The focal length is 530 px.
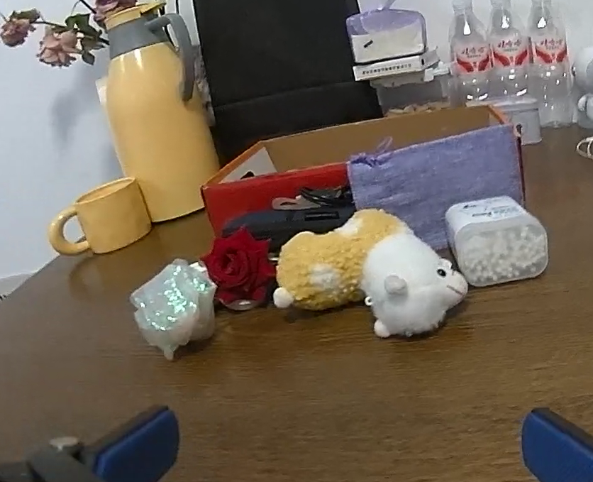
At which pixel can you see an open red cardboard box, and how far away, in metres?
(280, 179), 0.513 metres

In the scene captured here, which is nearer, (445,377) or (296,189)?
(445,377)

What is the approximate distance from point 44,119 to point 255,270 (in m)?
0.91

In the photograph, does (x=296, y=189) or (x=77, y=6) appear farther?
(x=77, y=6)

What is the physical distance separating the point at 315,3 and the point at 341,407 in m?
0.63

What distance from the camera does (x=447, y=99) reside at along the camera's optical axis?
2.369 feet

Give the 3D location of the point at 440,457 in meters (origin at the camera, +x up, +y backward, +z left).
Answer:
(-0.103, -0.230, -0.067)

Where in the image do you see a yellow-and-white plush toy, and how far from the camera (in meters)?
(369,272), 0.345 meters

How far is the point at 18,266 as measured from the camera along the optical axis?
1.27m

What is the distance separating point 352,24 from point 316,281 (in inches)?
17.89

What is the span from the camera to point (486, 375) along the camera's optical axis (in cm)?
27.6

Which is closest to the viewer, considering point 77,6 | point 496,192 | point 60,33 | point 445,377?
point 445,377

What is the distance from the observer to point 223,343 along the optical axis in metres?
0.38

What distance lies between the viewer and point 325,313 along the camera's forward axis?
0.39 metres

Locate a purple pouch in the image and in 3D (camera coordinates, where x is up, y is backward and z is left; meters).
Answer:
(433, 187), at (0.045, -0.417, -0.110)

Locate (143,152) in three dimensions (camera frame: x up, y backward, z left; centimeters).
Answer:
(12.5, -70.8, 21.3)

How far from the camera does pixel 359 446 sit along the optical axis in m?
0.25

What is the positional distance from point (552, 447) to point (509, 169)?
1.127 feet

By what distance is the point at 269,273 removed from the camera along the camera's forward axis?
1.350 feet

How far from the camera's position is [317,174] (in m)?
0.50

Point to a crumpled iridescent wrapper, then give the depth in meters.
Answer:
(174, 305), 0.361 meters
